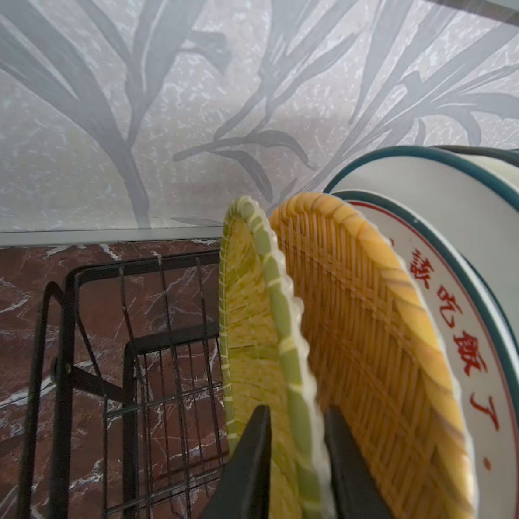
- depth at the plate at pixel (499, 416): 4 inches
